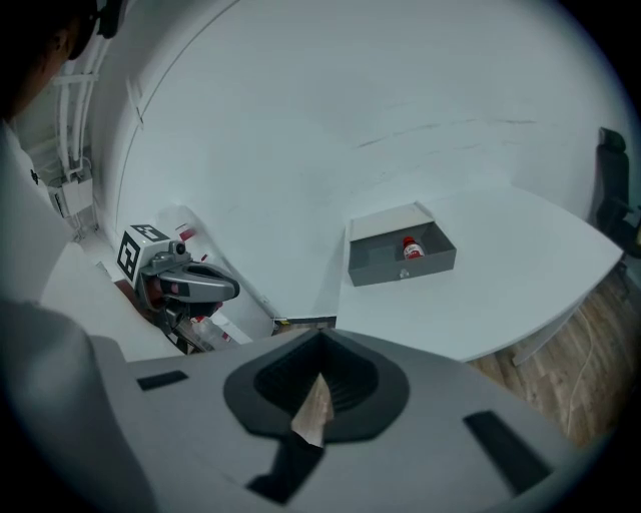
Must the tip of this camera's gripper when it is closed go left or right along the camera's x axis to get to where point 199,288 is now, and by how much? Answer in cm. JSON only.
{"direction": "left", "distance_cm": 14.0}

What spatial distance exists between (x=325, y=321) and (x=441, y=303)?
1039 millimetres

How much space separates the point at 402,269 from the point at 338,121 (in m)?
0.57

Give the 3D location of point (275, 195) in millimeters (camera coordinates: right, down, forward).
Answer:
(-211, -281, 677)

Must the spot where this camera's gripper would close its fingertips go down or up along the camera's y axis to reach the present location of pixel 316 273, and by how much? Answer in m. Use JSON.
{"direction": "down", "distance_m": 0.055}

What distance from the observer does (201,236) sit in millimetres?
901

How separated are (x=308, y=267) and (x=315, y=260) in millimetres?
71

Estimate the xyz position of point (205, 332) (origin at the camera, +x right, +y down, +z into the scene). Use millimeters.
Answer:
(-979, 660, 1030)

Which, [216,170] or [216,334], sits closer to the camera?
[216,170]

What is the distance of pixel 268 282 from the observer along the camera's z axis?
3.375 ft

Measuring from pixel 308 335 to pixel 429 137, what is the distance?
733 millimetres

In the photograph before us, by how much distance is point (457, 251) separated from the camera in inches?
11.62

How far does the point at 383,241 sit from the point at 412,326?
9.89 inches

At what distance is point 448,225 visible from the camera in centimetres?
38.3

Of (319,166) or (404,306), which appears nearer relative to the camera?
(404,306)

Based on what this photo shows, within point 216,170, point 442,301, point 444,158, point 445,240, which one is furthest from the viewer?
point 216,170

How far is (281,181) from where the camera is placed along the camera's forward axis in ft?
2.08

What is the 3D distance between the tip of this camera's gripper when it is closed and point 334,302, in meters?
0.95

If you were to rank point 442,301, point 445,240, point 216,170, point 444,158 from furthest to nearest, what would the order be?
point 216,170
point 444,158
point 445,240
point 442,301

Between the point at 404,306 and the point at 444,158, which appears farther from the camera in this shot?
the point at 444,158

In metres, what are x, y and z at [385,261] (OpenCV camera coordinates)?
(0.173, 0.016, 0.386)

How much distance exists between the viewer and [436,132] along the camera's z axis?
39.8 centimetres

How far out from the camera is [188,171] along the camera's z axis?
2.183ft

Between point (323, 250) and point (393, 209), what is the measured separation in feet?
1.40

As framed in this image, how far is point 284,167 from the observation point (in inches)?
23.55

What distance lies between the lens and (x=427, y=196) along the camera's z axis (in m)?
0.54

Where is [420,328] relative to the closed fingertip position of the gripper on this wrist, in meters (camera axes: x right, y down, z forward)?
(0.175, 0.071, 0.107)
